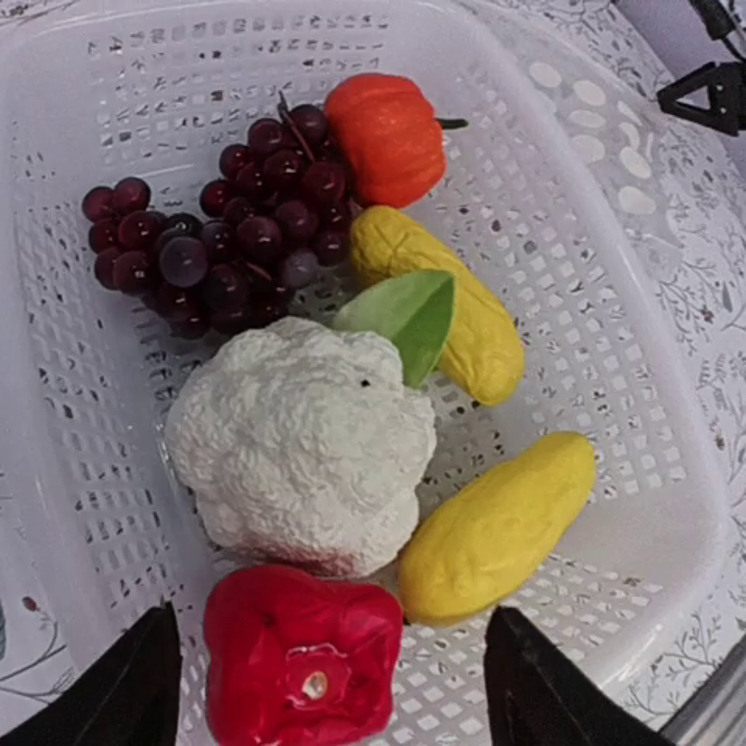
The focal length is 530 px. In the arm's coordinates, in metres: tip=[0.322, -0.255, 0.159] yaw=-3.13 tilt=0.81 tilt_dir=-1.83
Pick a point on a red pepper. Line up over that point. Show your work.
Red pepper: at (303, 653)
Spot straight below the gripper: (278, 598)
Offset right in the image: about 0.008 m
Offset up in the image: about -0.018 m
Image right, in the arm's axes = (cos(yaw), sin(yaw)) = (cos(-3.13), sin(-3.13)) = (-1.000, -0.012)
Image up, in the arm's axes = (-sin(yaw), cos(yaw)) = (0.012, -1.000)
Move = offset right * image right + offset up * image up = 0.008 * (-1.000, -0.012) + (-0.018) * (0.012, -1.000) = (-0.008, 0.018) m
New position = tip + move = (0.322, -0.255) + (-0.008, 0.018) = (0.314, -0.237) m
Length of the move = sqrt((-0.008)^2 + 0.018^2) = 0.01970 m
Lined up before the move (within 0.02 m)? 0.01970 < 0.02, so yes
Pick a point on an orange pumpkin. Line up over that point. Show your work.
Orange pumpkin: at (384, 135)
Spot straight below the gripper: (278, 598)
Offset right in the image: about 0.048 m
Offset up in the image: about 0.203 m
Image right, in the arm's axes = (cos(yaw), sin(yaw)) = (cos(-3.13), sin(-3.13)) = (-1.000, -0.012)
Image up, in the arm's axes = (-sin(yaw), cos(yaw)) = (0.012, -1.000)
Move = offset right * image right + offset up * image up = 0.048 * (-1.000, -0.012) + 0.203 * (0.012, -1.000) = (-0.046, -0.204) m
New position = tip + move = (0.322, -0.255) + (-0.046, -0.204) = (0.276, -0.459) m
Length of the move = sqrt((-0.046)^2 + (-0.204)^2) = 0.209 m
Lined up before the move (within 0.02 m)? 0.209 >= 0.02, so no
